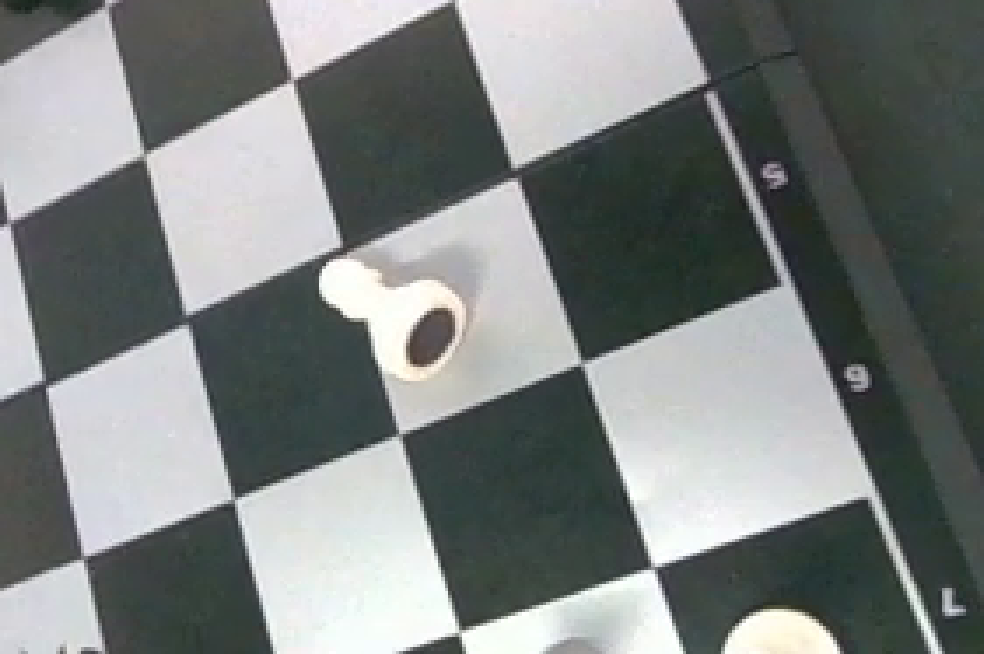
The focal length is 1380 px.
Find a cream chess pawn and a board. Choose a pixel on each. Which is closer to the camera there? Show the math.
Cream chess pawn: at (418, 323), depth ≈ 20.7 cm
Board: at (8, 330), depth ≈ 25.3 cm
Depths: 20.7 < 25.3
Closer to the camera: cream chess pawn
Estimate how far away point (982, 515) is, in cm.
18.0
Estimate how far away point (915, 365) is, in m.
0.187
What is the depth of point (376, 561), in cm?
21.4
